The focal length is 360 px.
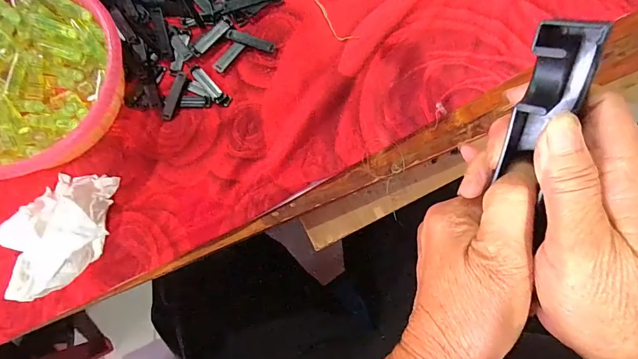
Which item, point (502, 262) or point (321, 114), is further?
point (321, 114)

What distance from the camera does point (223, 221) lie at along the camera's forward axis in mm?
300

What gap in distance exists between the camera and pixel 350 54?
0.330 m

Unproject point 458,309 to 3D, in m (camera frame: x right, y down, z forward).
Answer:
(0.070, 0.065, 0.180)

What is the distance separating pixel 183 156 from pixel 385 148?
0.572 ft

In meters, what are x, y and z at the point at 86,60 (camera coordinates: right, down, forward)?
(-0.200, -0.102, 0.312)

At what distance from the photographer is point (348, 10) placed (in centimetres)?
34.4

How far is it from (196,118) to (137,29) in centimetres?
10.1

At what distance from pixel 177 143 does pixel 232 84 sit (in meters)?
0.073

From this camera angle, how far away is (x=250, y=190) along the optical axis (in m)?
0.305

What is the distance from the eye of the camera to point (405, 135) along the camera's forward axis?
31.8 cm

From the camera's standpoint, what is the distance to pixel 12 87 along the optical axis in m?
0.301

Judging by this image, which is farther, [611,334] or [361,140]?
[361,140]

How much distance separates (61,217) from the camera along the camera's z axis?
0.250 m

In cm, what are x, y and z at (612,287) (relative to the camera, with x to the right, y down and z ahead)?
(11.7, 4.3, 14.4)

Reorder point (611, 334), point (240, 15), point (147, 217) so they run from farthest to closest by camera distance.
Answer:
point (240, 15) > point (147, 217) > point (611, 334)

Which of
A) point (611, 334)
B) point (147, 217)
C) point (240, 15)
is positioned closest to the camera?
point (611, 334)

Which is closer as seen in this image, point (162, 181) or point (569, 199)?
point (569, 199)

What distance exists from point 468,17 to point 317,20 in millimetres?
143

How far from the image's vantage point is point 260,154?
31.3cm

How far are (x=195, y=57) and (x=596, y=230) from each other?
0.321 meters

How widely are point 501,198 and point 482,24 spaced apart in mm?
234

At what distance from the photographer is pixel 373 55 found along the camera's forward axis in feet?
1.085
